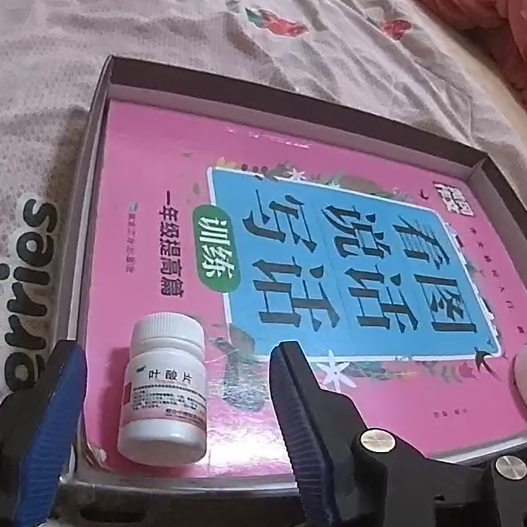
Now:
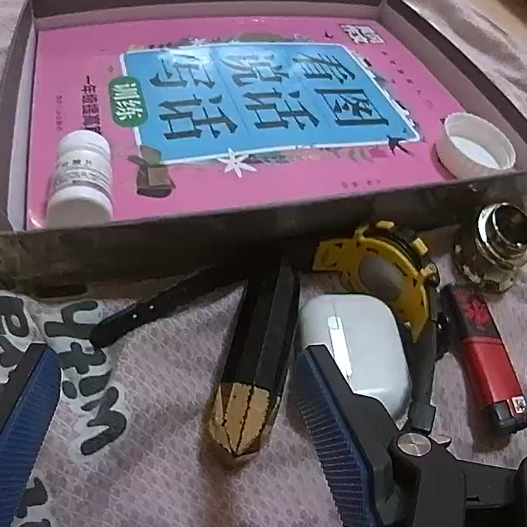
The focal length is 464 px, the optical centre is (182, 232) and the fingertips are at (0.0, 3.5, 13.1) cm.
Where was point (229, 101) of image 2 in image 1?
[331, 277]
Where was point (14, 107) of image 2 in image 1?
[78, 225]
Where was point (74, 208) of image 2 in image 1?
[163, 448]
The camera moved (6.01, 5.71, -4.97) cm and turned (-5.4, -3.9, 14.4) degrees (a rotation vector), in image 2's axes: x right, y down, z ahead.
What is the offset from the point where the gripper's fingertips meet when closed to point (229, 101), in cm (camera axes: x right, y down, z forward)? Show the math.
Same point in image 1: (331, 277)
Lens distortion: small
Corrected for the turn = (331, 277) rotated by (5.4, 3.9, -14.4) degrees = (367, 191)
Shift in x = 367 − 229 = 138 px
Pixels from centre = 367 − 182 = 185 px
Depth = (focal length × move right − pixels from centre × move ahead) ÷ shift = (464 × 6.01 − 185 × (-4.97)) ÷ 138 = (2788.64 − (-919.45)) ÷ 138 = 3708.09 ÷ 138 = 26.9 cm
Right of the camera ≈ 2.8 cm
Down from the camera ≈ -7.8 cm
Offset = (right, down, depth) − fingertips = (2.8, -7.8, 26.9) − (0.0, 3.5, 13.1) = (2.8, -11.3, 13.8) cm
Between the fingers? no
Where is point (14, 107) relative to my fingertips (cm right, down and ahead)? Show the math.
Same point in image 1: (78, 225)
Lens distortion: too large to triangulate
Estimated depth ≈ 23.0 cm
Right of the camera ≈ -8.9 cm
Down from the camera ≈ -6.7 cm
Offset = (right, down, depth) − fingertips = (-8.9, -6.7, 23.0) − (0.0, 3.5, 13.1) = (-8.9, -10.2, 9.9) cm
Between the fingers? no
